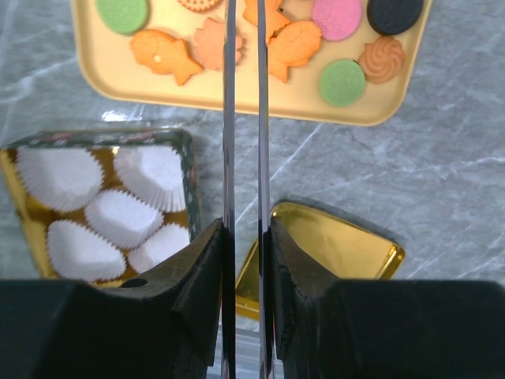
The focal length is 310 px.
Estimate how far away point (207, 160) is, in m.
0.34
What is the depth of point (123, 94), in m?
0.30
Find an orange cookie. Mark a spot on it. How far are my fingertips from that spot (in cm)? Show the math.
Where the fingertips would meet: at (247, 226), depth ≈ 14.9 cm
Orange cookie: at (156, 50), depth ≈ 27.5 cm
Ahead = object depth − fingertip depth = 27.5 − 14.9 = 12.6 cm
Right of the fingertips ≈ -8.6 cm
Down from the fingertips ≈ -14.0 cm
Distance = √(ahead² + right² + down²) = √(12.6² + (-8.6)² + (-14.0)²) = 20.7 cm
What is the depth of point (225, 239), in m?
0.13
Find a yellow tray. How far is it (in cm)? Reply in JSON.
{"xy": [109, 67], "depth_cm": 29.5}
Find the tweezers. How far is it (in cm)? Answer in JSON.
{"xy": [226, 254], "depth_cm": 13.2}
